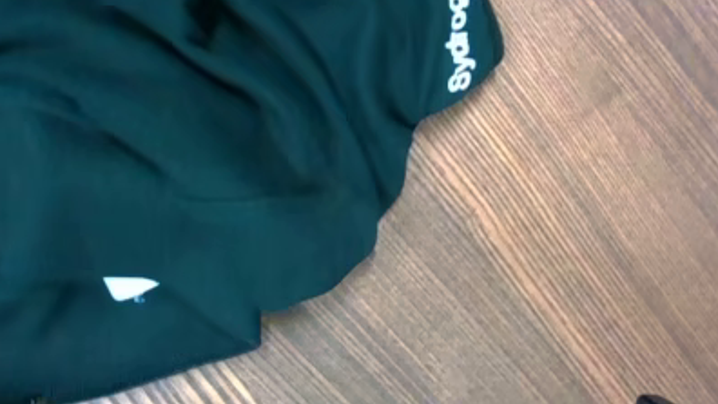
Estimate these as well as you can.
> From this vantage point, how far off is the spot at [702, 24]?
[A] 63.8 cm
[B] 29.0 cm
B
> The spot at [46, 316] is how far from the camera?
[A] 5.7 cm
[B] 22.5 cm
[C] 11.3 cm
B
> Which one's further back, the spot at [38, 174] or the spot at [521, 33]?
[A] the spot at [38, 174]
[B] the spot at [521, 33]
B
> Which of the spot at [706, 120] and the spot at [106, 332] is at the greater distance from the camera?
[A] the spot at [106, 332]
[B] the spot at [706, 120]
B
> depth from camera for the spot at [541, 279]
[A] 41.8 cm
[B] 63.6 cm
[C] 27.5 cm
C
